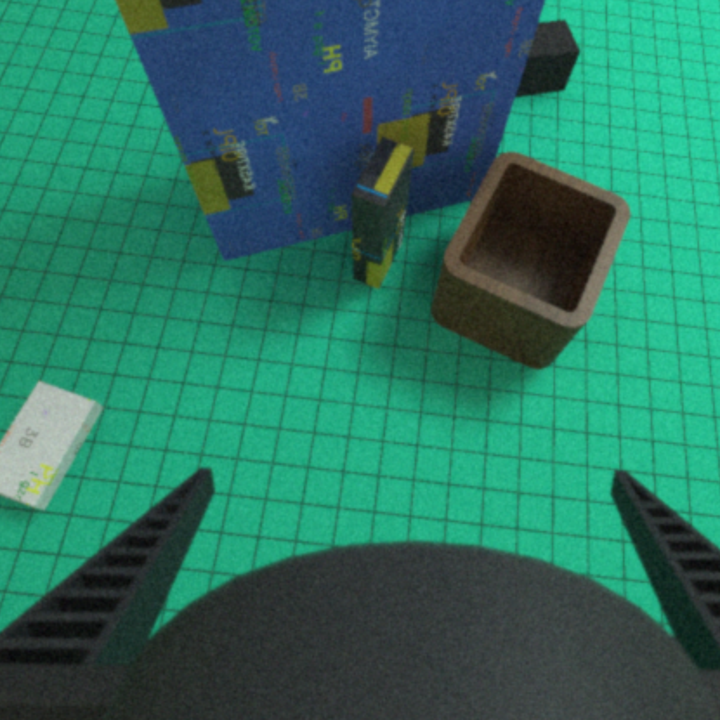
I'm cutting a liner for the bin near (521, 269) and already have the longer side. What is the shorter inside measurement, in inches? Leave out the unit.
2.4
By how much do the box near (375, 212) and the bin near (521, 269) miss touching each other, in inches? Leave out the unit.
1.2
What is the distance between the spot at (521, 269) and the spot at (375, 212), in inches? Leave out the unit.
4.3
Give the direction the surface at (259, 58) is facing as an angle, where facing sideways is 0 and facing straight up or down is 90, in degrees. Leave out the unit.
0
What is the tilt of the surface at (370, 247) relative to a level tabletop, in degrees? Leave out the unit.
90
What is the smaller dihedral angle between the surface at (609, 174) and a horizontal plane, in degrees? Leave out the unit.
0
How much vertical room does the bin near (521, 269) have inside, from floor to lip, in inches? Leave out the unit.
2.0
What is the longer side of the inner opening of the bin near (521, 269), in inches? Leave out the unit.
2.7
